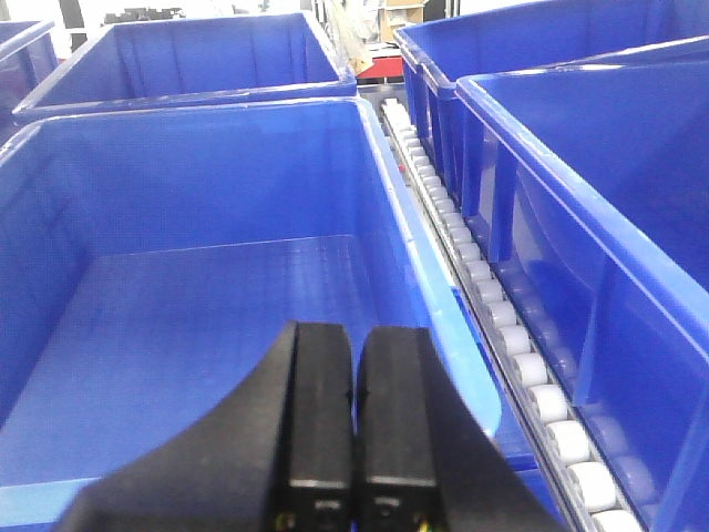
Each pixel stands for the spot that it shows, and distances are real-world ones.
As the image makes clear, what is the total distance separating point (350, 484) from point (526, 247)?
0.450 meters

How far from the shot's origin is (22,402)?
1.450 feet

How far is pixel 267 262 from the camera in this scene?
1.945ft

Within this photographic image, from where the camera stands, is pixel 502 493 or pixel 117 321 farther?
pixel 117 321

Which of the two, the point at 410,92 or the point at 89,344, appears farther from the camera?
the point at 410,92

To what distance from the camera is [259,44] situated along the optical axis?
1.008 meters

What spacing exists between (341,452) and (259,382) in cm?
1.9

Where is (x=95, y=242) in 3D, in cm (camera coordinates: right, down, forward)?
(-26.7, 0.1, 59.7)

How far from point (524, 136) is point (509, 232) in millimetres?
116

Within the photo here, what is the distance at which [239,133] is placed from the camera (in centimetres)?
55.7

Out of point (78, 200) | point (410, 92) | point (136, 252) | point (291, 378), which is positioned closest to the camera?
point (291, 378)

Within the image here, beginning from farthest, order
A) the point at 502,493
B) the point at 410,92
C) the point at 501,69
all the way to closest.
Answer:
the point at 501,69
the point at 410,92
the point at 502,493

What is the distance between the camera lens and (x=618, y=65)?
59.0 cm

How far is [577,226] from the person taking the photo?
382 mm

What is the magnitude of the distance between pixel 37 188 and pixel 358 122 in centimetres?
30.6

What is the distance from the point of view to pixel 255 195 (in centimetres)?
59.4

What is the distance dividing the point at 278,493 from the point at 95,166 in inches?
21.66

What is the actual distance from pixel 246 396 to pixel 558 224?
0.374 metres

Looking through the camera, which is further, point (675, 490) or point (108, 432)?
point (108, 432)

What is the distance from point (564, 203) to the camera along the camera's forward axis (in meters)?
0.372

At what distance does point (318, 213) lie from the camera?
24.11 inches

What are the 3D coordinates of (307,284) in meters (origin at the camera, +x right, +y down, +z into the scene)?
(-0.036, 0.044, 0.558)

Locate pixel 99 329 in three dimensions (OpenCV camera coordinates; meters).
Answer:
(-0.227, 0.083, 0.514)
